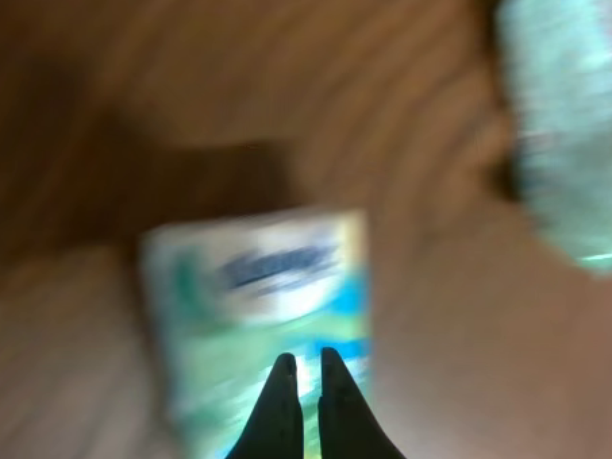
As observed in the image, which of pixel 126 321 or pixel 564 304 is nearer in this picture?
pixel 126 321

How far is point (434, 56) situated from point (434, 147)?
0.033 meters

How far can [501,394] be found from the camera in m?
0.205

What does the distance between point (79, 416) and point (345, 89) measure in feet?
0.422

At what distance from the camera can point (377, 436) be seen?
0.198ft

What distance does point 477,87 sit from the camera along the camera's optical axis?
0.171 metres

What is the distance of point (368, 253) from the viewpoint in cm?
15.9

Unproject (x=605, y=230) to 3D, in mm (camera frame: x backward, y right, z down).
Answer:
(-152, 103, 0)

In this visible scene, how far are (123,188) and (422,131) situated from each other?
10.5cm

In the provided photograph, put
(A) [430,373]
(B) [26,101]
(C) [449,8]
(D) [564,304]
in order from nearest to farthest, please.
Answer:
(B) [26,101], (C) [449,8], (A) [430,373], (D) [564,304]

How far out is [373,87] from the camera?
0.494ft

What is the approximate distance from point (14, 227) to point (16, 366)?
37 millimetres

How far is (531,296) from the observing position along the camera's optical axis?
0.670ft

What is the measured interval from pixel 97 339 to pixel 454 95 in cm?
14.8

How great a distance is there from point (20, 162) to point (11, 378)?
2.25 inches

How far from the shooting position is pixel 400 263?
167mm

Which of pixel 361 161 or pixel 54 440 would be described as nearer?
pixel 54 440

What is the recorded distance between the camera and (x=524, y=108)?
0.548 feet

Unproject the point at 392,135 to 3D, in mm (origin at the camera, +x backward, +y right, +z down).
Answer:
(-157, 31, -33)

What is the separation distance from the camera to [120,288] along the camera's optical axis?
0.123 m

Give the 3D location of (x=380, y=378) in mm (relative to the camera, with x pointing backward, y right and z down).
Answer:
(-170, 29, 58)

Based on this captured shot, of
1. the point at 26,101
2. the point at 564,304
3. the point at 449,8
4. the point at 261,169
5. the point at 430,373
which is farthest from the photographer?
the point at 564,304

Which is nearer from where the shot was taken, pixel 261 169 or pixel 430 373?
pixel 261 169
